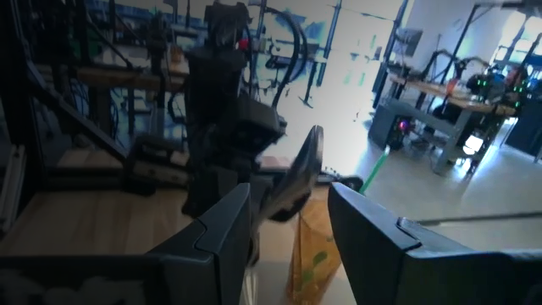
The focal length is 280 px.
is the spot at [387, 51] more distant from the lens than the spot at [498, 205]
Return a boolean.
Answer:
True
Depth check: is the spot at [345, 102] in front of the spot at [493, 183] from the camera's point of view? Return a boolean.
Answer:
False
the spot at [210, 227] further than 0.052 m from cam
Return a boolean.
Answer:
True
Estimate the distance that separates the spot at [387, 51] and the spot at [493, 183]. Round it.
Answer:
Around 2.3 m.
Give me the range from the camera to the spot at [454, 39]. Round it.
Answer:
Around 3.6 m.
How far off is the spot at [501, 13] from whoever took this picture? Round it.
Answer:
Around 3.4 m.
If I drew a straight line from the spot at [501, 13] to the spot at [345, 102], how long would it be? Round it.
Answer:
Around 2.3 m.
